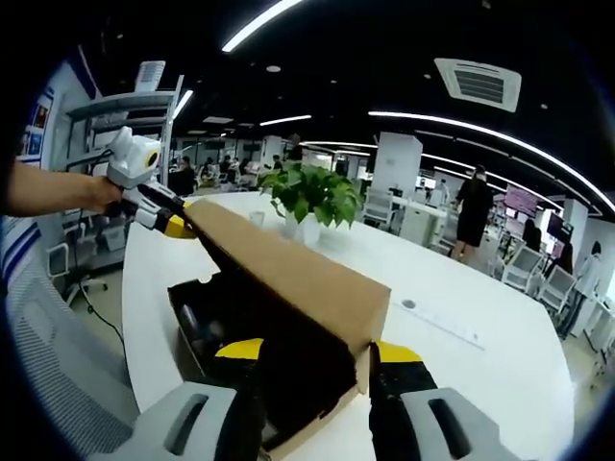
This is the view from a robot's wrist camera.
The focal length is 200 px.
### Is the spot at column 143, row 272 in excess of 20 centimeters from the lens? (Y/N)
Y

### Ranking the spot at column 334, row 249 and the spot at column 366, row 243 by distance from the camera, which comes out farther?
The spot at column 366, row 243 is the more distant one.

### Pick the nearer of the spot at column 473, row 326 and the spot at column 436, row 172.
The closer one is the spot at column 473, row 326.

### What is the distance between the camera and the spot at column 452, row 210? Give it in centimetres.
246.4 centimeters or so.

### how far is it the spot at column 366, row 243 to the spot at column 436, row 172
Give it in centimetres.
Straight line: 617.4 centimeters.

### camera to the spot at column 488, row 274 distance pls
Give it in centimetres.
I'd estimate 202.1 centimeters.

